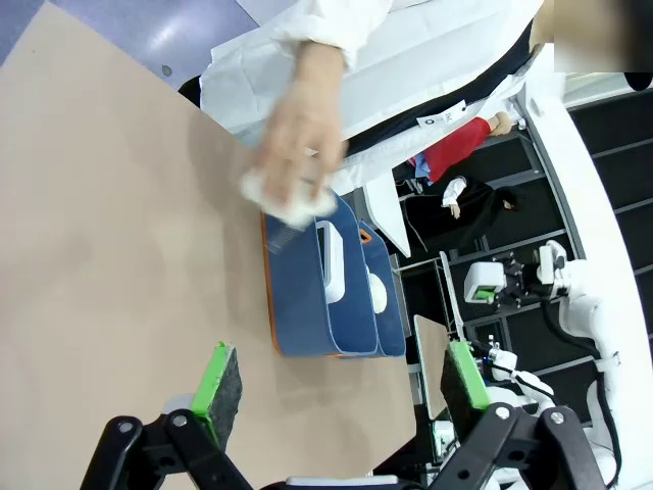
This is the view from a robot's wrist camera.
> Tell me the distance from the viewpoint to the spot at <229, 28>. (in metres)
roughly 2.363 m
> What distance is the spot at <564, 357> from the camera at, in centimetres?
roughly 401.7 cm
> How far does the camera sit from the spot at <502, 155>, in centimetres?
roughly 487.8 cm
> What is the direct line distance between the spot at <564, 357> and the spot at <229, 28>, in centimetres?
roughly 520.0 cm
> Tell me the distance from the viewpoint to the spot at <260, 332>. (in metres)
roughly 0.494 m
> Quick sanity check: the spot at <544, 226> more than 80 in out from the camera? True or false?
true
